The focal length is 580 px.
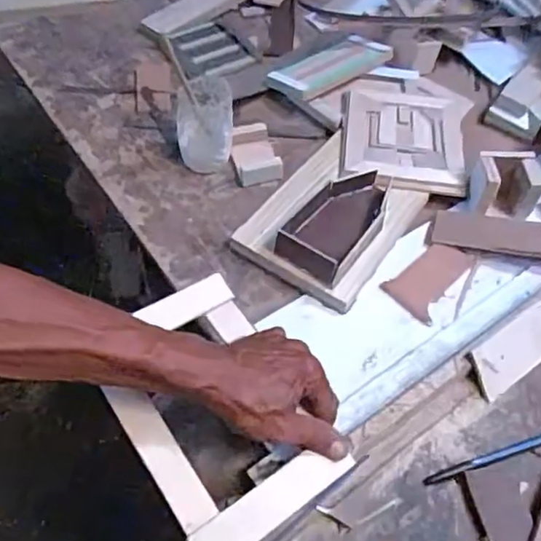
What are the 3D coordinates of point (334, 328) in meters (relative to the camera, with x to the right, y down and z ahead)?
(0.065, 0.056, 0.585)

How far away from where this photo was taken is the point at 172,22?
860mm

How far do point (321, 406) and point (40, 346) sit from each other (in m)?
0.21

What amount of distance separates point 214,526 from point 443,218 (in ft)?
1.34

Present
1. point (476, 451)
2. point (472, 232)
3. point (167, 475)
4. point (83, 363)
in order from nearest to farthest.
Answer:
point (83, 363) → point (167, 475) → point (476, 451) → point (472, 232)

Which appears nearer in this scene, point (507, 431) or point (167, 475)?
point (167, 475)

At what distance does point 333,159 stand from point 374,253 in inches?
5.76

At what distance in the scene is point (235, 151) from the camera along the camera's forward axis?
28.50 inches

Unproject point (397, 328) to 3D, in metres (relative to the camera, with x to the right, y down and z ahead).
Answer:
(0.127, 0.055, 0.581)

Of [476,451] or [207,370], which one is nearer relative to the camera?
[207,370]

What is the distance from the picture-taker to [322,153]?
70.3 cm

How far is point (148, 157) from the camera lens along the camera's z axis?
71.1 cm

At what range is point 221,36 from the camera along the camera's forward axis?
840 millimetres

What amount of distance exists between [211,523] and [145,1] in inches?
30.72

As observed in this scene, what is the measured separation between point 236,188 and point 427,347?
0.951ft

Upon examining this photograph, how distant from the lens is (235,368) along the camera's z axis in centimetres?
42.8

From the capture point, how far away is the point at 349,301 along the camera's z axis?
583 mm

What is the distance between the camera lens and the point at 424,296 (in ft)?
1.96

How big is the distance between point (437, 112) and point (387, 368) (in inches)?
14.39

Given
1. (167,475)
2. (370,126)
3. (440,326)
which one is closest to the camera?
(167,475)

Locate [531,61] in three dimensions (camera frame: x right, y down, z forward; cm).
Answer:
(36.0, -28.9, 77.2)

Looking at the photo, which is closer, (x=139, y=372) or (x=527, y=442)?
(x=139, y=372)

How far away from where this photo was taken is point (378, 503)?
479 millimetres
